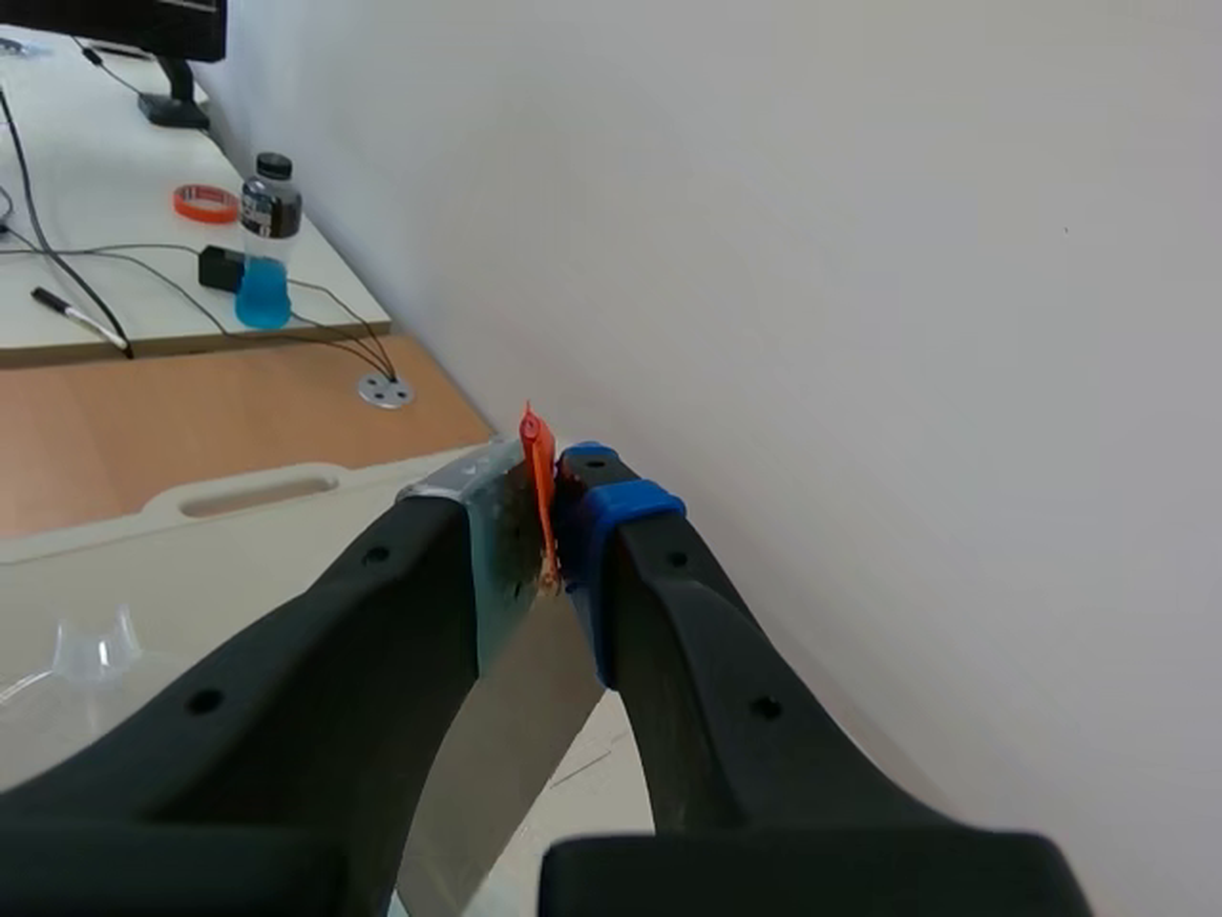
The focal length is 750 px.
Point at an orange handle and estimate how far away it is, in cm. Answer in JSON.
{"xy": [541, 482], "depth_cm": 12.4}
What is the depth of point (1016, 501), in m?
0.539
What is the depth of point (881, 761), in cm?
65.7
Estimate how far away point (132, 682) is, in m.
0.312
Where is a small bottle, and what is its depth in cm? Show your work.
Pixel: (270, 266)
Edges: (264, 328), (274, 152)
Size in the image = √((274 − 264)² + (328 − 152)²) = 176 px
Actual size ≈ 22.2 cm
Distance from the camera = focal length × actual size / size in the image = 750 × 22.2 / 176 = 94.6 cm
